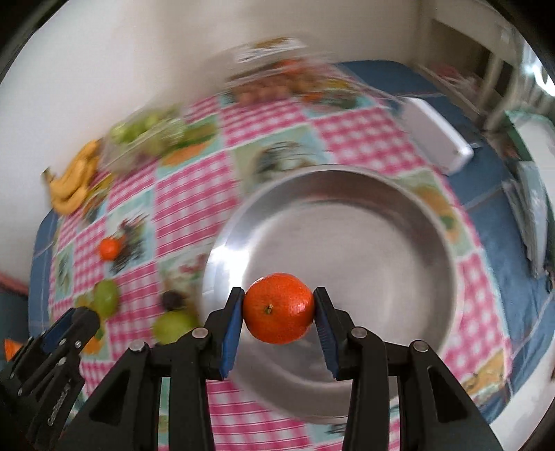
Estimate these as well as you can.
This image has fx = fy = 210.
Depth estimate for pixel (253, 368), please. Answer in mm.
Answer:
160 mm
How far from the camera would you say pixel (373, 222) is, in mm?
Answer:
200 mm
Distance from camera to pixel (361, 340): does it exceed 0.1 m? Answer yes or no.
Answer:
no
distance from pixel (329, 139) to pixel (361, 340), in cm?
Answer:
24.6 cm
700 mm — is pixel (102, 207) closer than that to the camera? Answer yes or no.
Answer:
yes
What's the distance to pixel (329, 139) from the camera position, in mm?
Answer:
249 mm
